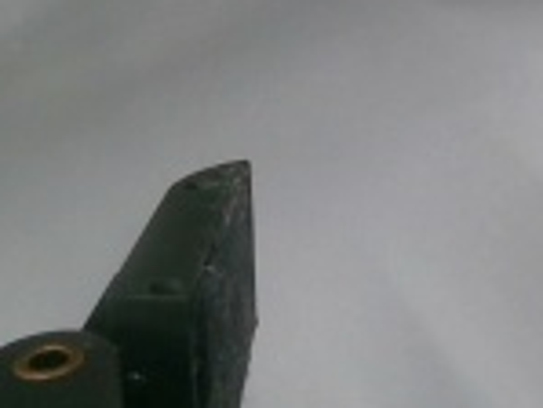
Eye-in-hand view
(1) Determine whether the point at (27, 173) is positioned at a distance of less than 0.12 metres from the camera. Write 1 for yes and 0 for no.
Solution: 0
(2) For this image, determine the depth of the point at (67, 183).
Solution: 25.6 centimetres, roughly.
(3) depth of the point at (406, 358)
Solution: I'd say 18.3 centimetres.
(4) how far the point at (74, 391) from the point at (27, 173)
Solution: Just about 20.9 centimetres.
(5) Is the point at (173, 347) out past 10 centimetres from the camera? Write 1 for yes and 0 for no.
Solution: 0
